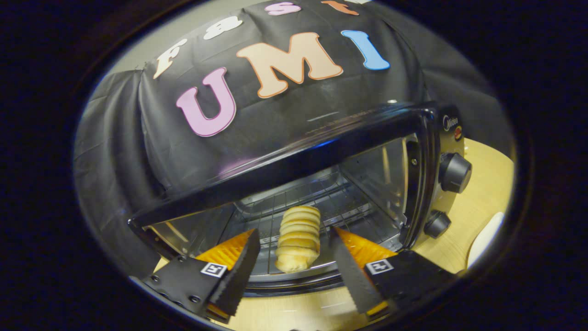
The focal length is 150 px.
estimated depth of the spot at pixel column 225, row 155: 575 mm
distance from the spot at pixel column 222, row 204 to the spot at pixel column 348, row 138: 68 mm
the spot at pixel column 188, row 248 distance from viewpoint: 113 mm
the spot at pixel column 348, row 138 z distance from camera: 62 mm
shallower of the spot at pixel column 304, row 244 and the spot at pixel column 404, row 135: The spot at pixel column 404, row 135
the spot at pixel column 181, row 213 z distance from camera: 65 mm
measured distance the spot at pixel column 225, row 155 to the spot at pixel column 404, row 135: 626 mm
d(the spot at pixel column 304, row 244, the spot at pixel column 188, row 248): 132 mm
